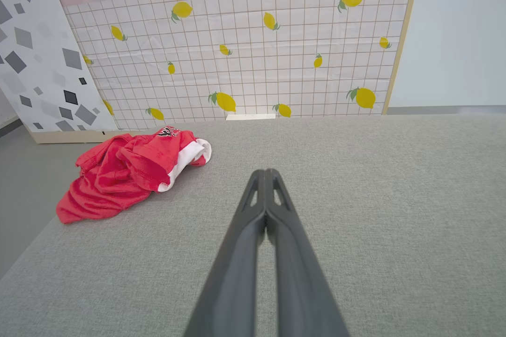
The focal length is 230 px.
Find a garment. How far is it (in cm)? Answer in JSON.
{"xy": [133, 165], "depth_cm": 29.2}
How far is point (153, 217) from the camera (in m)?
0.30
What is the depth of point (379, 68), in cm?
86.0
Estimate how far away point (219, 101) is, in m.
1.00
